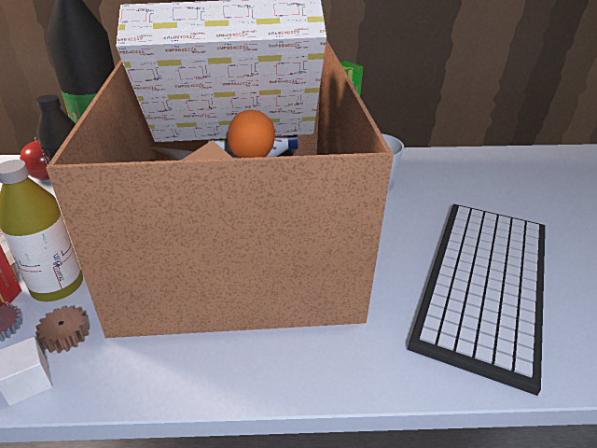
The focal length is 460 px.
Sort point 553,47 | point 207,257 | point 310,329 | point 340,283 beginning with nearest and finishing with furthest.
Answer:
point 207,257, point 340,283, point 310,329, point 553,47

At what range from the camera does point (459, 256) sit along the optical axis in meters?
0.619

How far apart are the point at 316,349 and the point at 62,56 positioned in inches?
21.69

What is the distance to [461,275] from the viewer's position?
22.97 inches

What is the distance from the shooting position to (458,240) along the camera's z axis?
64.2 centimetres

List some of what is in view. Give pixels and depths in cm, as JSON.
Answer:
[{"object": "gear", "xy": [62, 329], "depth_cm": 49.3}, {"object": "cube", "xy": [20, 371], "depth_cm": 42.5}]

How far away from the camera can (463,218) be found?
0.684 m

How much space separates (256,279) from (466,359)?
234 mm

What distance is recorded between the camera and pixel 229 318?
0.510 meters

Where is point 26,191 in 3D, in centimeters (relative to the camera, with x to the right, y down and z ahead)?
(-29.5, -3.5, 48.3)

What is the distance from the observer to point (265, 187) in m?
0.413

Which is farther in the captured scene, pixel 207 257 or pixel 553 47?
pixel 553 47

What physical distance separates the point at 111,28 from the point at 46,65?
0.553 feet

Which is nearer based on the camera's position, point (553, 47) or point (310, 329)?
point (310, 329)

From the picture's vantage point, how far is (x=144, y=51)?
446 millimetres

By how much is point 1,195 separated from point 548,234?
71.7 centimetres

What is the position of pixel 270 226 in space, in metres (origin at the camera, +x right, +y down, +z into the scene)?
(-0.028, 0.002, 0.440)

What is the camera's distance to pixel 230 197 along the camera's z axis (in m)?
0.416
